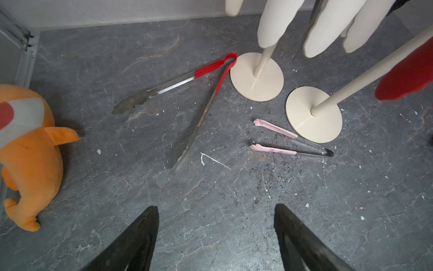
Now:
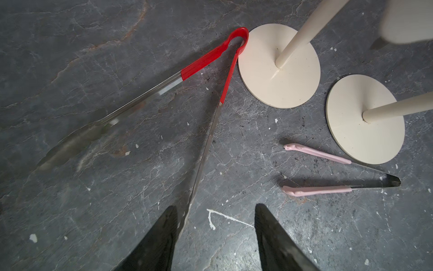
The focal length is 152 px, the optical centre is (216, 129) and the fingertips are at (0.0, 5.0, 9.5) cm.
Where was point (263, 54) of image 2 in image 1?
[246, 69]
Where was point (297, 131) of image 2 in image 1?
[265, 116]
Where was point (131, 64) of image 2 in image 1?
[166, 67]
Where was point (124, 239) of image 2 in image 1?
[148, 161]
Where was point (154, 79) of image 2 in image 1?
[178, 76]
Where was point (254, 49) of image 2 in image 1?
[241, 65]
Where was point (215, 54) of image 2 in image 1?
[216, 65]
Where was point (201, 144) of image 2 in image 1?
[202, 114]
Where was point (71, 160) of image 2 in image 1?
[126, 113]
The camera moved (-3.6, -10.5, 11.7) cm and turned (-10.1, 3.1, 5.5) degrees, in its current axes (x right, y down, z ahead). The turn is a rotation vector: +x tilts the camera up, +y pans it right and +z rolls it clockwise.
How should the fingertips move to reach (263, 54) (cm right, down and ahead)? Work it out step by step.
Same point in image 1: (246, 69)
Lens distortion: small
With the camera's turn undone = (246, 69) rotated by (10.1, -3.1, -5.5) degrees = (232, 34)
Shift in x = 232 - 263 = -31 px
Pixels from centre = 232 - 216 = 16 px
Depth = (focal length · move right - pixels from centre · move ahead) / shift = (152 · (-3.6) - 16 · 11.7) / (-31) = (-547.2 - 187.2) / (-31) = -734.4 / (-31) = 23.7 cm
Right of the camera ≈ 7.3 cm
Down from the camera ≈ -11.0 cm
From the fingertips = (right, down, depth) - fingertips = (7.3, -11.0, 23.7) - (0.0, 5.0, 9.5) = (7.3, -16.0, 14.2) cm
Between the fingers? no
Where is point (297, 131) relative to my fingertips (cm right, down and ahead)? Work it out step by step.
Same point in image 1: (265, 116)
Lens distortion: small
With the camera's turn undone = (265, 116) rotated by (10.1, -3.1, -5.5) degrees = (255, 84)
Shift in y = 84 - 131 = -47 px
Pixels from centre = 84 - 129 = -45 px
Depth = (focal length · move down - pixels from centre · move ahead) / shift = (152 · (-10.5) - (-45) · 11.7) / (-47) = (-1596 - (-526.5)) / (-47) = -1069.5 / (-47) = 22.8 cm
Right of the camera = (x - centre x) · depth / focal length = (297 - 216) · 22.8 / 152 = 12.2 cm
Down from the camera = (y - centre y) · depth / focal length = (131 - 129) · 22.8 / 152 = 0.3 cm
From the fingertips = (right, down, depth) - fingertips = (12.2, 0.3, 22.8) - (0.0, 5.0, 9.5) = (12.2, -4.7, 13.3) cm
Between the fingers? no
